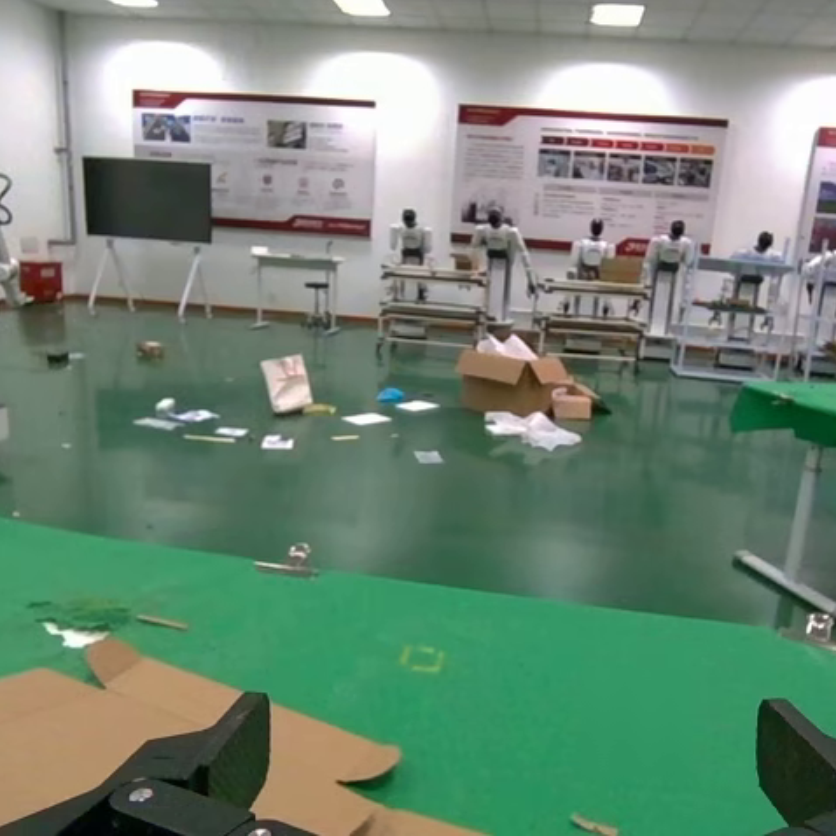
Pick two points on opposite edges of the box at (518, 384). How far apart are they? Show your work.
Real size ≈ 60.6 cm
Edges: (463, 379), (553, 388)
Size in the image = √((553 − 463)² + (388 − 379)²) = 90 px
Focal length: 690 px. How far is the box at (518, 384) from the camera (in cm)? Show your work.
Depth = focal length × real size ÷ size in the image = 690 × 60.6 ÷ 90 = 464.6 cm
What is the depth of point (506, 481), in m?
3.454
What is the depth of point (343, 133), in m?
7.111
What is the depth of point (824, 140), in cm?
639.2
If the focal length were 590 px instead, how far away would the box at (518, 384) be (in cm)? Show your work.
Depth = focal length × real size ÷ size in the image = 590 × 60.6 ÷ 90 = 397.3 cm
